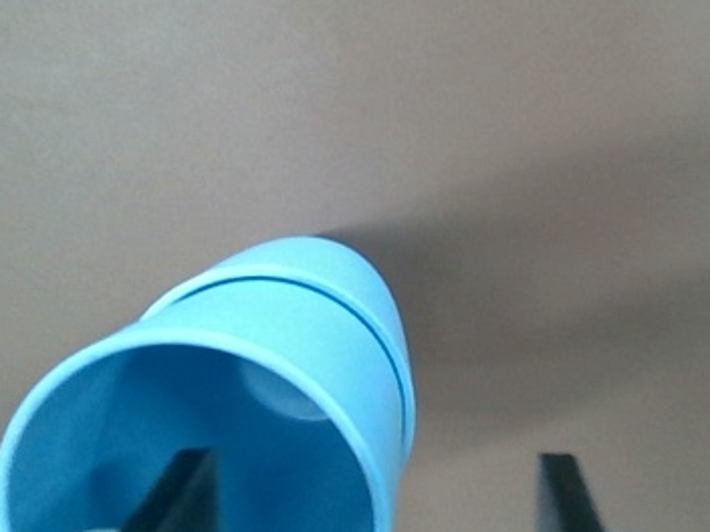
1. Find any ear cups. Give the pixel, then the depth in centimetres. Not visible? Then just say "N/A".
N/A
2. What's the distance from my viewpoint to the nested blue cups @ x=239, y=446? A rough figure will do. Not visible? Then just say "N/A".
Around 25 cm.
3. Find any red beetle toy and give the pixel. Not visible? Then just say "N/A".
N/A
